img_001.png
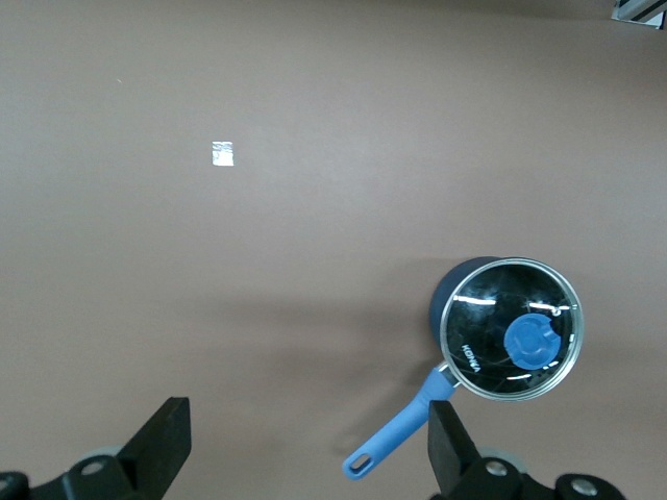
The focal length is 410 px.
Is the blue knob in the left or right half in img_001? right
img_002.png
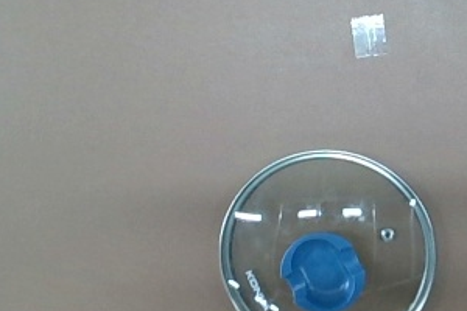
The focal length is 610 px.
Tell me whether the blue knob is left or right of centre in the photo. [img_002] right
